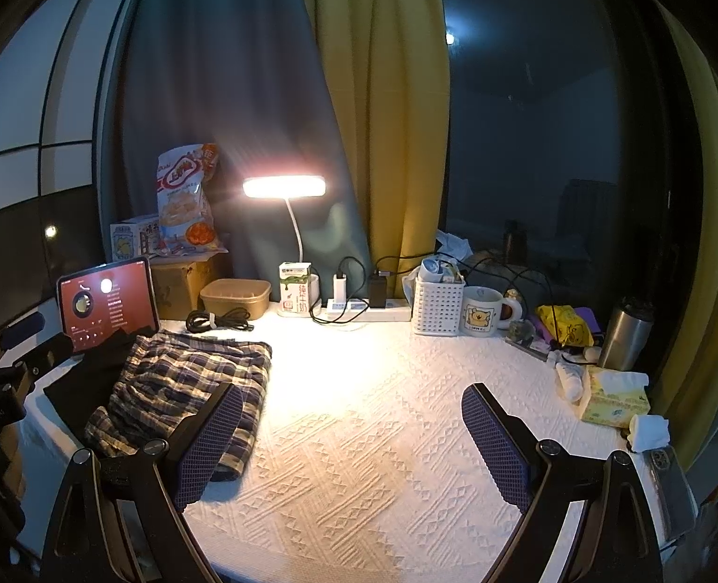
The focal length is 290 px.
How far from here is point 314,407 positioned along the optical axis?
38.1 cm

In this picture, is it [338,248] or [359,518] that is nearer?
[359,518]

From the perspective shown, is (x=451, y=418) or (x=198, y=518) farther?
(x=451, y=418)

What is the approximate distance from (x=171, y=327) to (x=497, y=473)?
0.67 meters

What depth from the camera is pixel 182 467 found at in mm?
56

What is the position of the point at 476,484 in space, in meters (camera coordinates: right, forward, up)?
(0.135, 0.252, -0.214)

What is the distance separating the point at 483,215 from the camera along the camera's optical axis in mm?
648

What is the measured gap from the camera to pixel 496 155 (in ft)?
1.99

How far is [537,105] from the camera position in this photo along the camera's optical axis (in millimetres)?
562

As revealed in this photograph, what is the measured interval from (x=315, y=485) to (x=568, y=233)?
0.86 m

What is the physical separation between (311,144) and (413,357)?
44.1 centimetres

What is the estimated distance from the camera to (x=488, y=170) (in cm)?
61.6

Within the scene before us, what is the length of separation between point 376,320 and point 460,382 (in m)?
0.25

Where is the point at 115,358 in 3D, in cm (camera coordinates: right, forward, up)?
(-44.0, 37.3, -11.4)

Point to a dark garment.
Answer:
(87, 380)

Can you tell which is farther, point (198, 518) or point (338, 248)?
point (338, 248)

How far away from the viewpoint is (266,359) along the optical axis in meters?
0.43

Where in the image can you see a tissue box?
[613,400]

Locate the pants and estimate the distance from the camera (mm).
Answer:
(181, 389), 315 mm

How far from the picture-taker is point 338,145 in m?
0.48
